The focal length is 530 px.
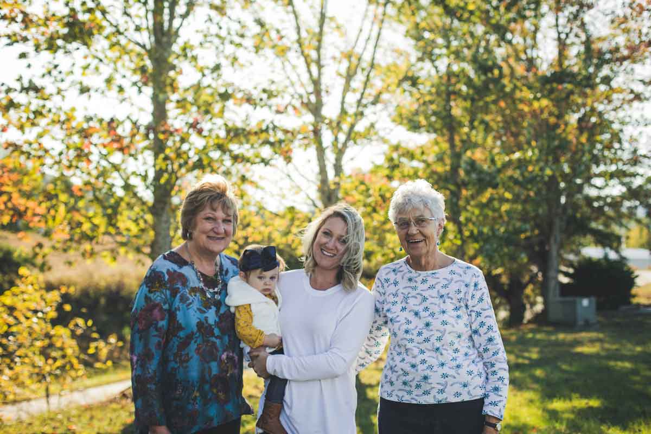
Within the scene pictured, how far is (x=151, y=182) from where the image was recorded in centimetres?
673

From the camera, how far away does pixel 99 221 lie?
6727 mm

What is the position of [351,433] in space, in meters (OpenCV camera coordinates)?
(0.14, 1.18, 2.90)

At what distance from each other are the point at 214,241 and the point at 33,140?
4.81 metres

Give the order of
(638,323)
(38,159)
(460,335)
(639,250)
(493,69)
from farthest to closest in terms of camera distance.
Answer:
(639,250) → (638,323) → (493,69) → (38,159) → (460,335)

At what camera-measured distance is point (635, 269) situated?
2245 centimetres

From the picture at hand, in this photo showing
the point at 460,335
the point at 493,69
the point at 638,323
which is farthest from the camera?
the point at 638,323

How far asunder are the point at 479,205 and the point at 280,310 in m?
6.12

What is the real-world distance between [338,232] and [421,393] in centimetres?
98

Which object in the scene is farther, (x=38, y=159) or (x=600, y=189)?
(x=600, y=189)

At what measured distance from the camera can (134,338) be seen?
8.70 ft

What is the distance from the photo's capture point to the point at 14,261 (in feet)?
51.4

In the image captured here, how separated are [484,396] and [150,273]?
1.90 metres

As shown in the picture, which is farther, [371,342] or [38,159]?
[38,159]

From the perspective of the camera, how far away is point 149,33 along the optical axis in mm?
7297

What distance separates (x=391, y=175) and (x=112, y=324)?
1228 cm

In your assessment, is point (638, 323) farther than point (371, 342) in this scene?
Yes

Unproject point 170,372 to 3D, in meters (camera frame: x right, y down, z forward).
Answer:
(-0.79, 0.80, 2.72)

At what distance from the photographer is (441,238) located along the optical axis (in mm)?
7891

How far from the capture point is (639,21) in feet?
52.0

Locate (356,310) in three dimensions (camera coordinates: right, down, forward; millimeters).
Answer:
(169, 512, 2936)

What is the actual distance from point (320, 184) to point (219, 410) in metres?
6.47

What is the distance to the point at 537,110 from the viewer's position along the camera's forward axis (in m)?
15.5
